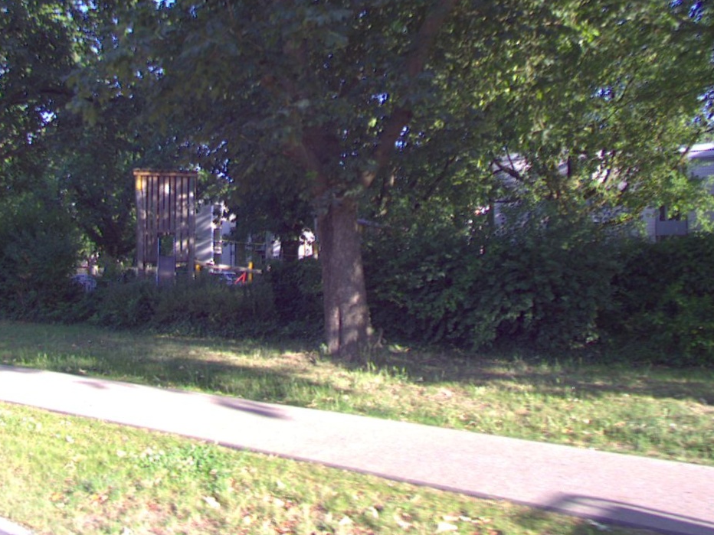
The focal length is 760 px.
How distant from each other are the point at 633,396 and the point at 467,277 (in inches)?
117

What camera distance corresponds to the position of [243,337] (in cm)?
1223

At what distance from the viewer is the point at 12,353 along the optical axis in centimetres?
1122

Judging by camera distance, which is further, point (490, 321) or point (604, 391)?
point (490, 321)

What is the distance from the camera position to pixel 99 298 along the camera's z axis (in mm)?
15626

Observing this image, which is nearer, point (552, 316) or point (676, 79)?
point (552, 316)

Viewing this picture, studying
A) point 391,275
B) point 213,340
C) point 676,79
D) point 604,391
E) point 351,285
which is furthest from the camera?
point 676,79

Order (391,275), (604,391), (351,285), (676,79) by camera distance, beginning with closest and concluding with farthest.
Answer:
(604,391) → (351,285) → (391,275) → (676,79)

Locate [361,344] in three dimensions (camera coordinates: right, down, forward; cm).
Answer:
(3, 92, 964)

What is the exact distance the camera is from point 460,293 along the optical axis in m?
9.79

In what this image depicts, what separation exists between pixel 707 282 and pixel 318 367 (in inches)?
191

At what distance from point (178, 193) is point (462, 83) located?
14624mm

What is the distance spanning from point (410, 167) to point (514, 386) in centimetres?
308

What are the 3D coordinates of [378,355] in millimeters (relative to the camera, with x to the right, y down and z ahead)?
(229, 1049, 9520)

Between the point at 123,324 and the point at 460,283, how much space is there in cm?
673

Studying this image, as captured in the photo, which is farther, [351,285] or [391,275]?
[391,275]

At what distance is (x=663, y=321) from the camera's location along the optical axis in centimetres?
939

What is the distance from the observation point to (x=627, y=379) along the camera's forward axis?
805 centimetres

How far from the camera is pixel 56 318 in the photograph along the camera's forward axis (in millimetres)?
15172

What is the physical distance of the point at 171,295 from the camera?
13.8 m

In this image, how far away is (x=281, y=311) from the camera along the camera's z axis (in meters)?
13.6

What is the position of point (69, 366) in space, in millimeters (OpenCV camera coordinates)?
(-3868, 1305, 9866)

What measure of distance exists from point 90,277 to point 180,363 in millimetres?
6998
